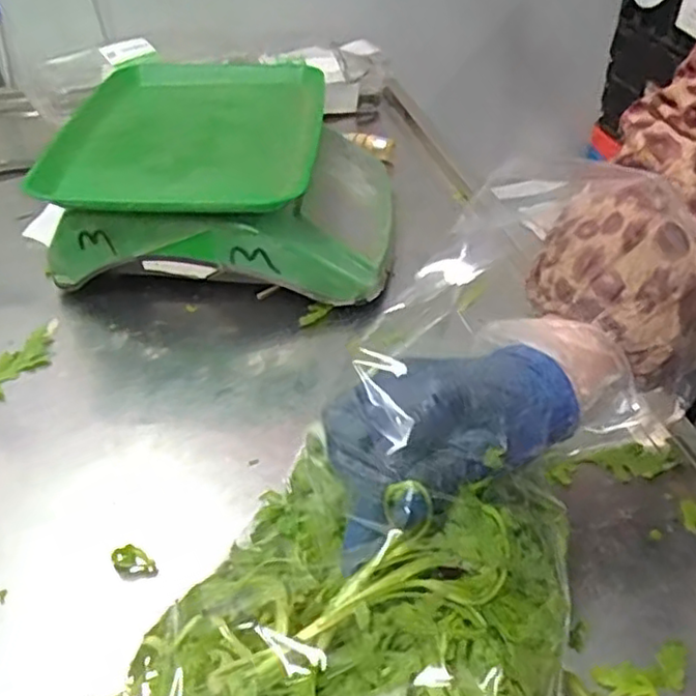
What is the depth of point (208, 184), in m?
0.60
